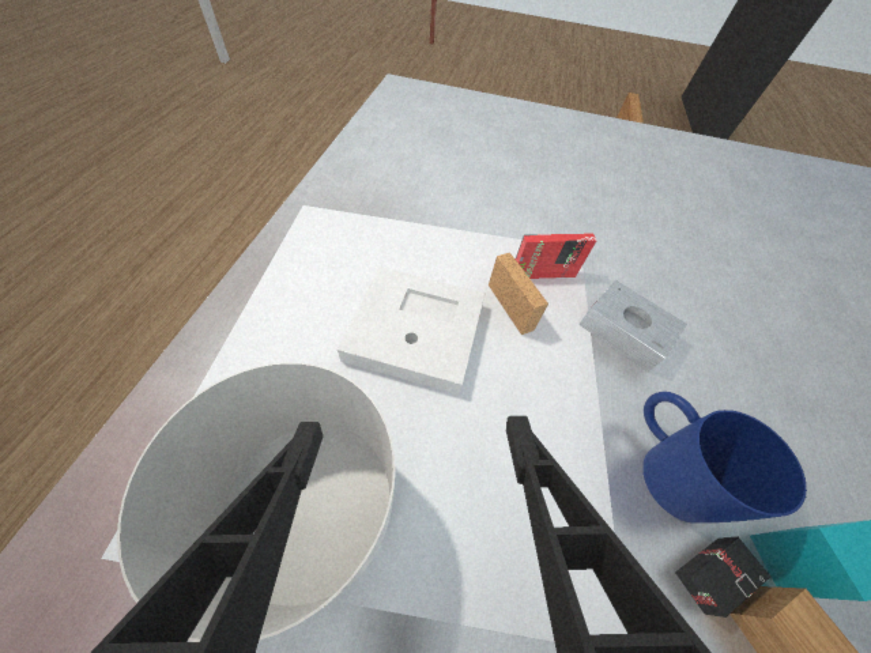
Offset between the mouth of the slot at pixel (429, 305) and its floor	0.8 cm
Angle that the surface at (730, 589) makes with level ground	0 deg
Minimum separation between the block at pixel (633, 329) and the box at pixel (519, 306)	6.2 cm
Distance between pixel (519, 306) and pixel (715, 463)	25.4 cm
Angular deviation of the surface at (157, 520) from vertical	2 deg
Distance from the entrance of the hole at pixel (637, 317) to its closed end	1.1 cm
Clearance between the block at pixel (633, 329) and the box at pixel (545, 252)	4.6 cm
